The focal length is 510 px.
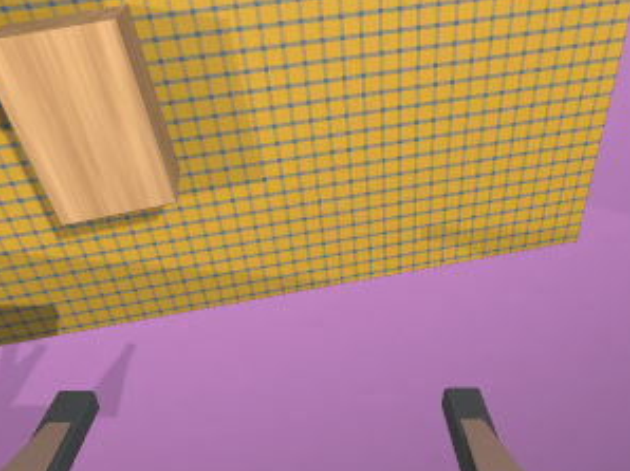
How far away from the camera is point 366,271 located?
1.069ft

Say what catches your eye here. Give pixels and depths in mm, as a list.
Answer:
- block (85, 112): 209 mm

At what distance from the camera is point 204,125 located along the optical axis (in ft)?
0.85

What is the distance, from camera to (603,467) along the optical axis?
2.01 meters

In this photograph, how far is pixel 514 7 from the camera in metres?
0.26

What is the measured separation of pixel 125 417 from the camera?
1.40m

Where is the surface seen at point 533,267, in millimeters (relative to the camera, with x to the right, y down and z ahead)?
(593, 87, 1373)

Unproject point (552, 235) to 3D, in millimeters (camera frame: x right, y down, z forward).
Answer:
(158, 0, 337)

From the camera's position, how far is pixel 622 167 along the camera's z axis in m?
1.25

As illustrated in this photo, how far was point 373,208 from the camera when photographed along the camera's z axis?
30.2 cm

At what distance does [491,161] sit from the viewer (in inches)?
11.79

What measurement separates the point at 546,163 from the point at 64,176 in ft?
0.85
